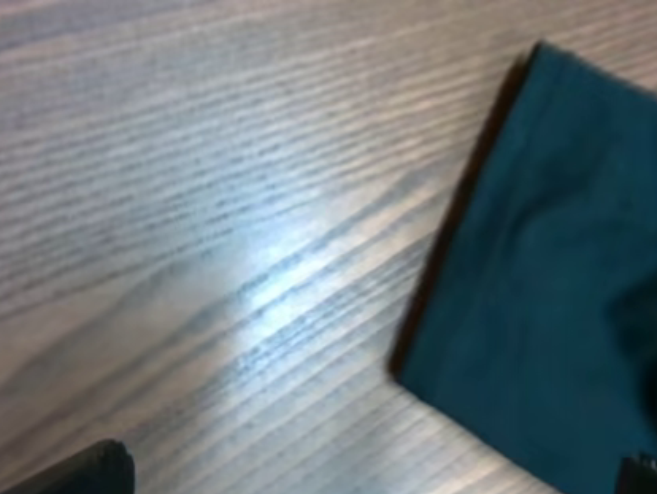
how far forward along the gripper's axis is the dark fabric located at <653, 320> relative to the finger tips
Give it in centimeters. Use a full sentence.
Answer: The axial distance from the jaws to the dark fabric located at <653, 320> is 13.8 centimeters.
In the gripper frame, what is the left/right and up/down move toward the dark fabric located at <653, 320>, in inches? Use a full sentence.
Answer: To center the dark fabric located at <653, 320> on the tool axis, the gripper moves 5.1 inches to the right and 1.8 inches down.
